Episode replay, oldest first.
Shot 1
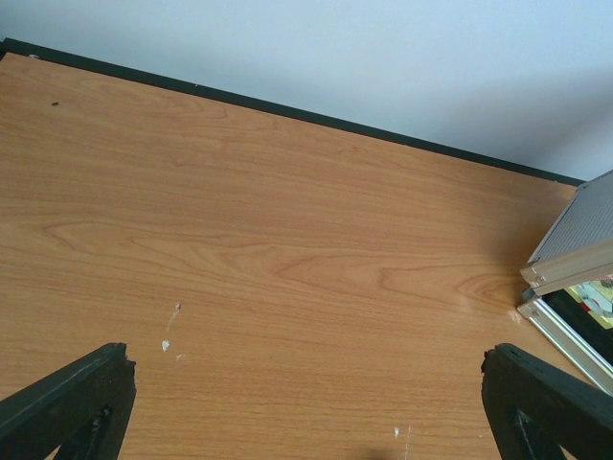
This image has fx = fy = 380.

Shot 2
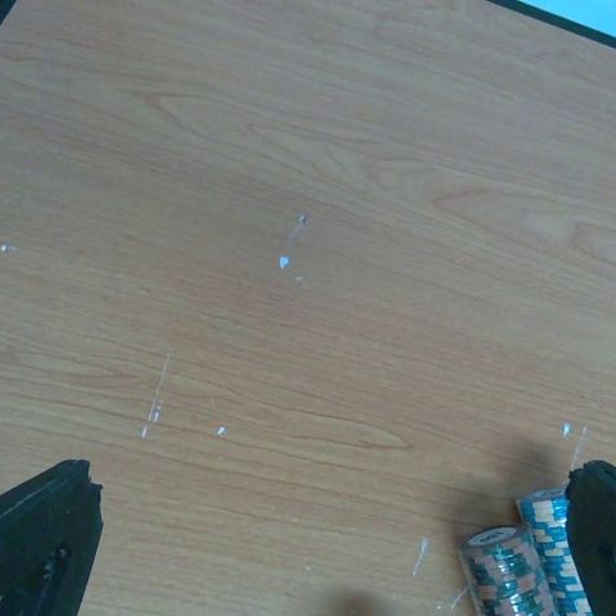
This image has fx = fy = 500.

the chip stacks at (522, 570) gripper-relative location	Right: 9 centimeters, then down: 15 centimeters, then forward: 10 centimeters.
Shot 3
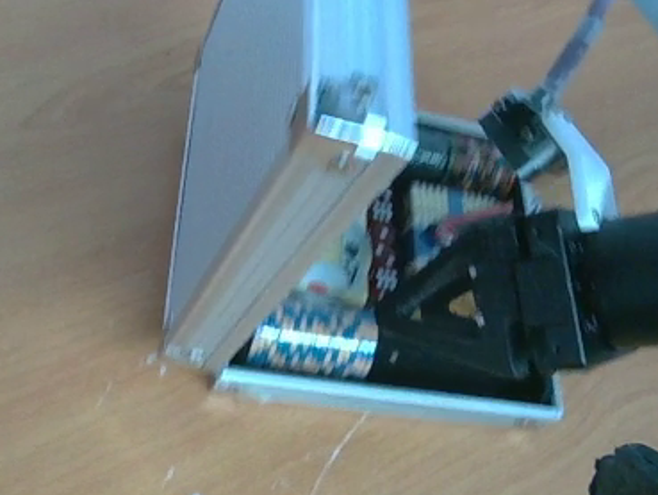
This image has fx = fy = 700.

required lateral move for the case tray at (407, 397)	Right.
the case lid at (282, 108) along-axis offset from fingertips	14 centimeters.
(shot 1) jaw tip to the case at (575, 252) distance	36 centimeters.
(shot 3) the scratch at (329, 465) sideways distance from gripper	Right: 4 centimeters.
